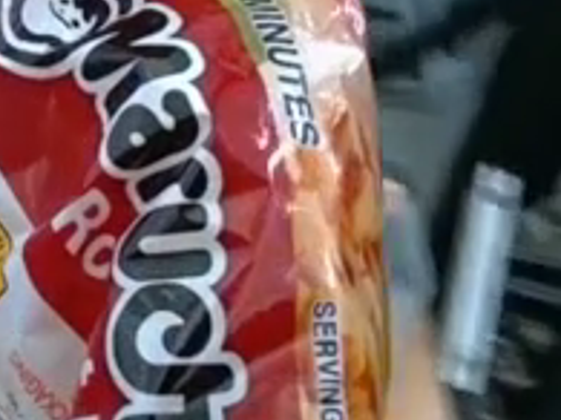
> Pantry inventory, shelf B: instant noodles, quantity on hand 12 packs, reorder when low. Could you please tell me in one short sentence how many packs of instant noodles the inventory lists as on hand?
The inventory lists 12 packs on hand.
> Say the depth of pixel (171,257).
81 millimeters
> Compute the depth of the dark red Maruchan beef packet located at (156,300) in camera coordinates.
80 millimeters
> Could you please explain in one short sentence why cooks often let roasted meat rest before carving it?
Resting helps the meat keep more of its juices when it is cut.
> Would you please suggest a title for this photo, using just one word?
Packet
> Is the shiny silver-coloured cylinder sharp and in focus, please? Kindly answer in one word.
No
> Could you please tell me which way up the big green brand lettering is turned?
It's black with white outlines, turned sideways.
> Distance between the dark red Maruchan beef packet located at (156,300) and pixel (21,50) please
32 millimeters
